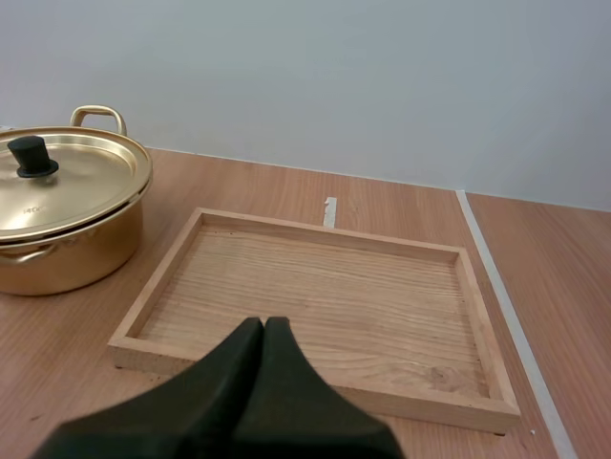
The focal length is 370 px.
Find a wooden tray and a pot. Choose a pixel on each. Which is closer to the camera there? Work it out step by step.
Wooden tray: pixel (326, 286), depth ≈ 31.3 cm
Pot: pixel (57, 244), depth ≈ 25.1 cm
Depths: 25.1 < 31.3
Answer: pot
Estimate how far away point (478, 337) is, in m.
0.278
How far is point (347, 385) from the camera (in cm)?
22.6
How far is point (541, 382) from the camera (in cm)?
26.8
